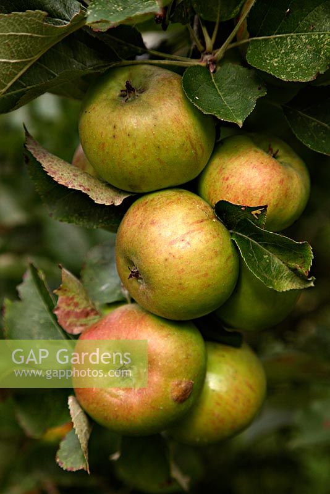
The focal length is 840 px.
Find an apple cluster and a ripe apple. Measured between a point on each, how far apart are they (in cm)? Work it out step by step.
Apple cluster: pixel (184, 252), depth ≈ 43.4 cm
Ripe apple: pixel (144, 129), depth ≈ 43.5 cm
Offset across the image ≈ 6.7 cm
Depth offset = 43.5 - 43.4 = 0.1 cm
Straight-line distance = √(offset across the image² + depth offset²) = √(6.7² + 0.1²) = 6.7 cm
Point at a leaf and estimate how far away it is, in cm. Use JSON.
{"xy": [75, 176], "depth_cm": 46.3}
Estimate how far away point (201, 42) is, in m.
0.47
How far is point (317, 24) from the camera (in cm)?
43.0
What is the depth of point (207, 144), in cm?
45.4
